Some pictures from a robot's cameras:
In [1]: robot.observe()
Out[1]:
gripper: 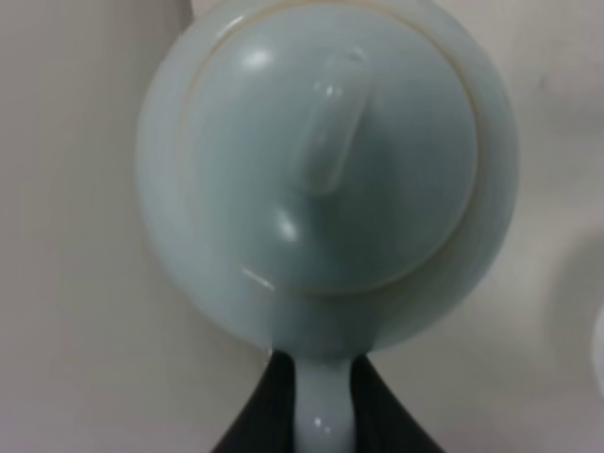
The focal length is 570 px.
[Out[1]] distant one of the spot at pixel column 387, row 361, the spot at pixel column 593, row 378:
spot at pixel column 387, row 361
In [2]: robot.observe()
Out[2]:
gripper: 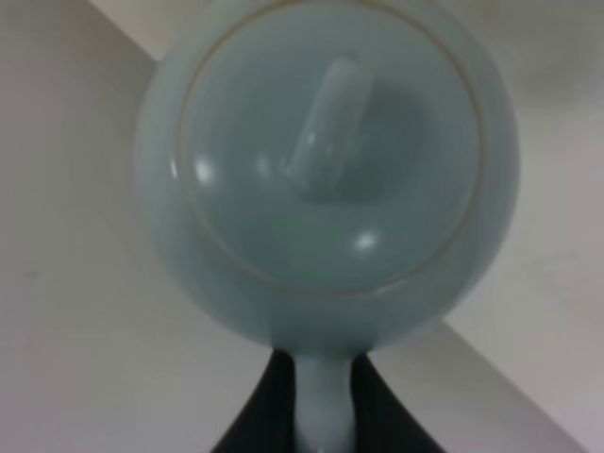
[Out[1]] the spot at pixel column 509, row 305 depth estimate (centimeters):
22.4
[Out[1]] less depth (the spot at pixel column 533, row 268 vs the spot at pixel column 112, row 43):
spot at pixel column 533, row 268
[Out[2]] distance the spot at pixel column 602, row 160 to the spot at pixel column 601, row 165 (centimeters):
0.2
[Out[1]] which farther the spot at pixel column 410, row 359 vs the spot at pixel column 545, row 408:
spot at pixel column 410, row 359
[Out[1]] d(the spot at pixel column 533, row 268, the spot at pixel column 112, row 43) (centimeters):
25.2
